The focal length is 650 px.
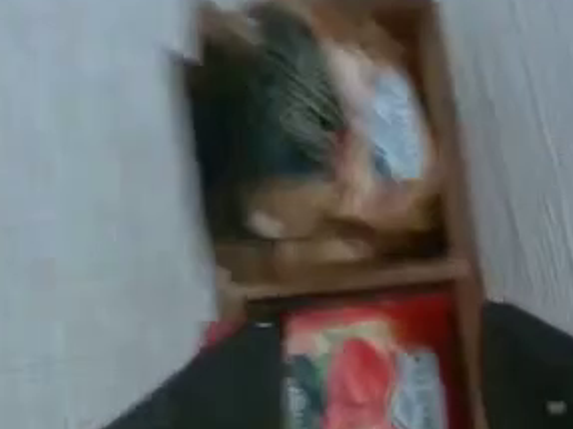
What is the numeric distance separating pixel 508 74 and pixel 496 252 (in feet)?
0.212

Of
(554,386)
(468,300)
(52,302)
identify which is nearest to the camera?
(554,386)

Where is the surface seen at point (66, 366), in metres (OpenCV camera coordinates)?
(-0.085, 0.059, 0.255)

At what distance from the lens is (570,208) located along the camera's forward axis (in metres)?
0.220

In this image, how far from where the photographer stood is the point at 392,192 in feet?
0.543

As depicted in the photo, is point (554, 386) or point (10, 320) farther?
point (10, 320)

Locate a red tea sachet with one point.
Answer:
[360,422]

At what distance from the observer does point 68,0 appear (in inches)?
10.88

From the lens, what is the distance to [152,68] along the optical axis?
0.864ft

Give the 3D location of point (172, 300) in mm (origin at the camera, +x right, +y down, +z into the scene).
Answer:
(-43, 33, 249)

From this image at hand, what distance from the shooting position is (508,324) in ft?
0.302

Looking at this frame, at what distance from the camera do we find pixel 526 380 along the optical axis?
8.3cm

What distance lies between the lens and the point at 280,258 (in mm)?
163

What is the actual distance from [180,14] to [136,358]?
0.137 meters

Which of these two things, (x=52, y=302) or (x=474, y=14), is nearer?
(x=474, y=14)

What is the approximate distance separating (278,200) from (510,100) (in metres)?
0.114

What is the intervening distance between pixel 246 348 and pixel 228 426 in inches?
0.78

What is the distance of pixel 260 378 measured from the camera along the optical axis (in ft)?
0.268
